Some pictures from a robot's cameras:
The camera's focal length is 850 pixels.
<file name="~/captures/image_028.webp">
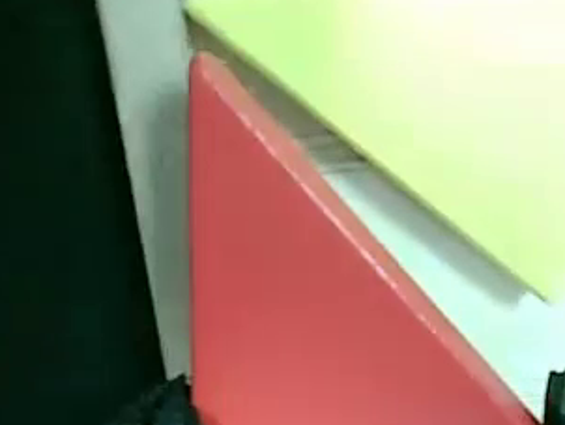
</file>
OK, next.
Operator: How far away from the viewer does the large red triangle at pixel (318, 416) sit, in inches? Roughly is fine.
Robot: 5
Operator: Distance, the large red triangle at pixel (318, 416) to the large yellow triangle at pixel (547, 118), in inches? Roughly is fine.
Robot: 2
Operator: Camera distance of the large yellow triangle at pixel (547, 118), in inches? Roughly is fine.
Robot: 5
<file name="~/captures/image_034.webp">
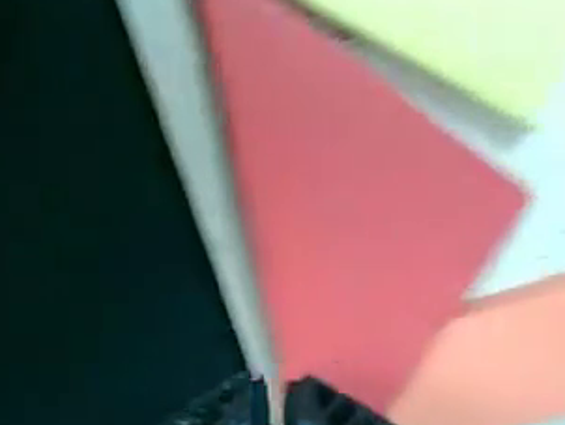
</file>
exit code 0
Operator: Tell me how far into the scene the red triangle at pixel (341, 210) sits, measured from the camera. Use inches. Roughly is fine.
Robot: 6
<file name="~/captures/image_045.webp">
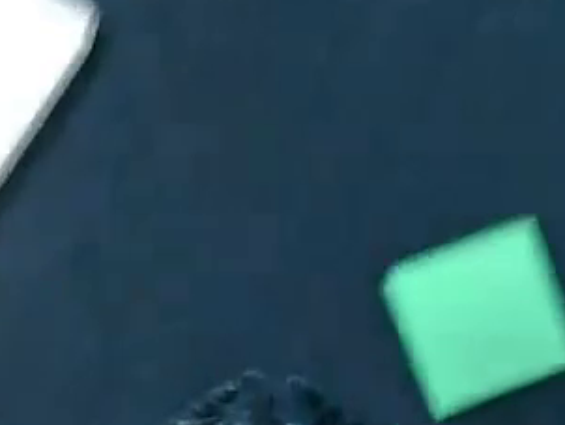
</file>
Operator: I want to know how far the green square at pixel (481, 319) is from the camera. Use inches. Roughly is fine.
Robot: 8
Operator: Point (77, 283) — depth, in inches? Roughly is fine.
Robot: 8
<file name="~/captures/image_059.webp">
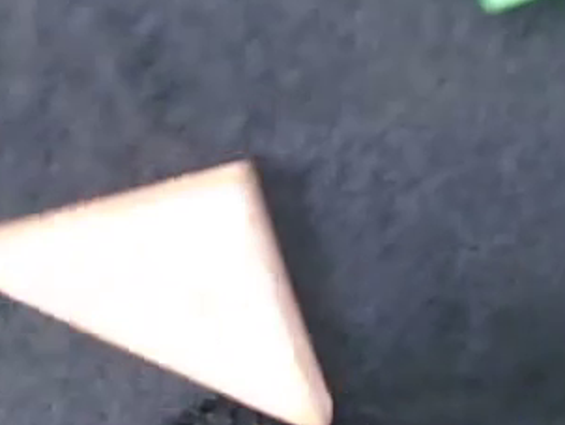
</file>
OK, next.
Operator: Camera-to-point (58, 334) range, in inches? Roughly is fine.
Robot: 4
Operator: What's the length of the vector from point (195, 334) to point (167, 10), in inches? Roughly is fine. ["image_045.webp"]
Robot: 3
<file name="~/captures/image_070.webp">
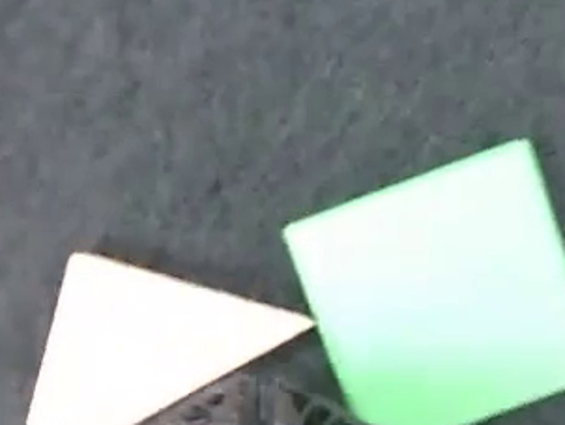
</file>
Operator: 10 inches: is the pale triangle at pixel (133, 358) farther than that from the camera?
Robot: no
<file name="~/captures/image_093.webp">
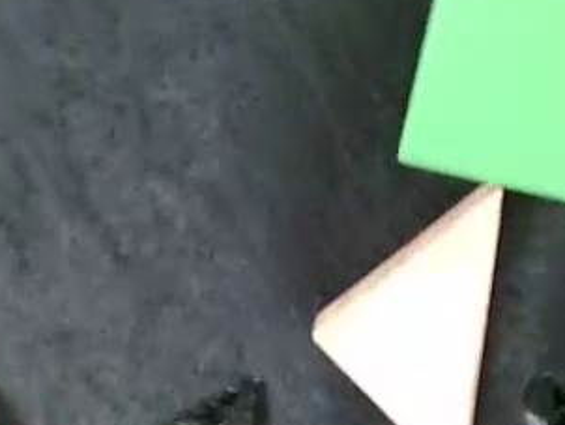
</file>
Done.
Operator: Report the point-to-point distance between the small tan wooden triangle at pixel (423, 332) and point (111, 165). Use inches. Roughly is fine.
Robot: 2
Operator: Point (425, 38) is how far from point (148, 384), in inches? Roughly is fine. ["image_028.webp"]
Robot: 3
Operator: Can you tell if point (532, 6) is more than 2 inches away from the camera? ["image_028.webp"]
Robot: yes
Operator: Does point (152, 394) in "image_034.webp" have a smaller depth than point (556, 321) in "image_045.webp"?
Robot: yes
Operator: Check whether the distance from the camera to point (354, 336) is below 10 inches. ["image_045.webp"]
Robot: yes
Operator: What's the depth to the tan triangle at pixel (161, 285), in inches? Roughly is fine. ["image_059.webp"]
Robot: 4
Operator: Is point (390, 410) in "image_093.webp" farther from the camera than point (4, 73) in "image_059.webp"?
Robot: yes
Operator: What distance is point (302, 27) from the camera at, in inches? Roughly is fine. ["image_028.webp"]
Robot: 5
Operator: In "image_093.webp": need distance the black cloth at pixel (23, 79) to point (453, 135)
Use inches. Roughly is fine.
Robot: 2
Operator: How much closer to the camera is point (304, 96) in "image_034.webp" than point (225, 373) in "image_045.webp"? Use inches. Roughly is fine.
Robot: 2
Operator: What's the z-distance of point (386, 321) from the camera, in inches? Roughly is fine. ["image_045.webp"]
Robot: 8
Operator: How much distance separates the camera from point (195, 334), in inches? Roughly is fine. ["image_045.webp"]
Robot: 8
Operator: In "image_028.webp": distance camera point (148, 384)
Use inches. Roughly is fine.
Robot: 5
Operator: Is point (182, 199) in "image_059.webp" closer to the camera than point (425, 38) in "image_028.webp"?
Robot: yes
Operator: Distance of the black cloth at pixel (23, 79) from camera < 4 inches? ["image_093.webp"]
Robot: no
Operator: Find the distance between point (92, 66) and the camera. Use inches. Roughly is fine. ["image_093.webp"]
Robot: 5
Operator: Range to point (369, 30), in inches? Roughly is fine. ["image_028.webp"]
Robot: 5
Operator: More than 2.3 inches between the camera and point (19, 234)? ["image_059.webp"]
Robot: yes
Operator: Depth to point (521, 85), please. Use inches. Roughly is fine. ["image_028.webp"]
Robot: 5
